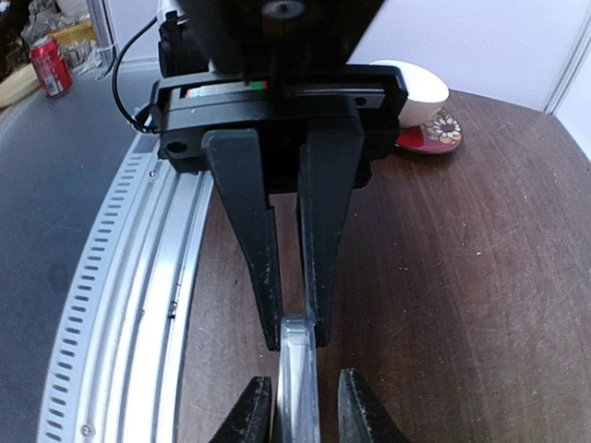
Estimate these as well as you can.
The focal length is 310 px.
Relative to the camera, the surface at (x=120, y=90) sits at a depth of 45.3 cm.
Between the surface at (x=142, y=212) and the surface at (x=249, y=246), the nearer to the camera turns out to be the surface at (x=249, y=246).
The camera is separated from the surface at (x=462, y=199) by 34.7 cm.
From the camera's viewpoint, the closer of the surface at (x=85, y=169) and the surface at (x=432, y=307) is the surface at (x=432, y=307).
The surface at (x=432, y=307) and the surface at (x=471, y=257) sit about 8.0 cm from each other.
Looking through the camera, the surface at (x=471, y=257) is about 29.7 cm away.
